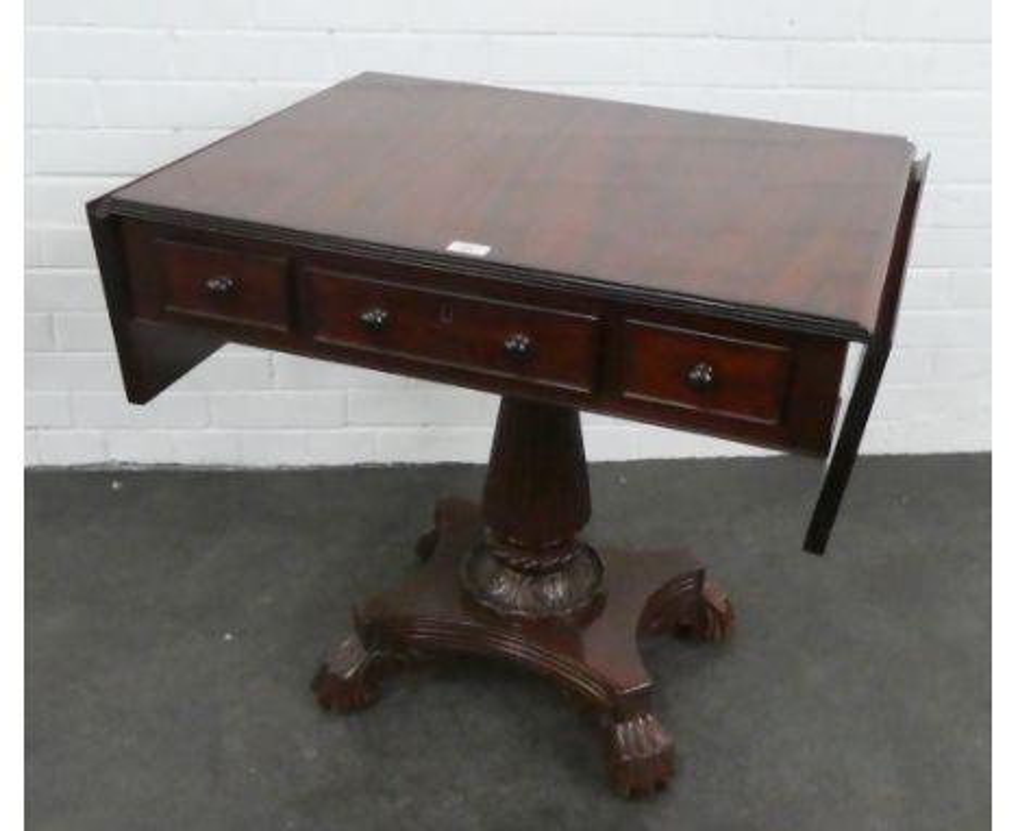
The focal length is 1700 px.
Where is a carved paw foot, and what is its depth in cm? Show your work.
Location: (638, 755)
Edge pixels: (638, 714), (642, 795)
Apparent span = sqrt((642 - 638)^2 + (795 - 714)^2) = 81 px
Actual span: about 10.9 cm
Distance from the camera = focal length * actual span / apparent span = 1700 * 10.9 / 81 = 228.8 cm
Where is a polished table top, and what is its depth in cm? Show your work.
Location: (534, 329)
Edge pixels: (96, 231), (866, 407)
Apparent span = sqrt((866 - 96)^2 + (407 - 231)^2) = 790 px
Actual span: about 95.2 cm
Distance from the camera = focal length * actual span / apparent span = 1700 * 95.2 / 790 = 204.9 cm
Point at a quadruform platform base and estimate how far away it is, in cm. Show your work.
Location: (538, 640)
Edge pixels: (355, 618), (725, 636)
Apparent span = sqrt((725 - 355)^2 + (636 - 618)^2) = 370 px
Actual span: about 53.2 cm
Distance from the camera = focal length * actual span / apparent span = 1700 * 53.2 / 370 = 244.4 cm
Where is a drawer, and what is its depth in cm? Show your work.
Location: (453, 329)
Edge pixels: (305, 301), (594, 357)
Apparent span = sqrt((594 - 305)^2 + (357 - 301)^2) = 294 px
Actual span: about 34.2 cm
Distance from the camera = focal length * actual span / apparent span = 1700 * 34.2 / 294 = 197.8 cm
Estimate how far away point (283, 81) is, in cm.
273.1
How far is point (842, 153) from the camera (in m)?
2.213
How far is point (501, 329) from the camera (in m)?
1.945
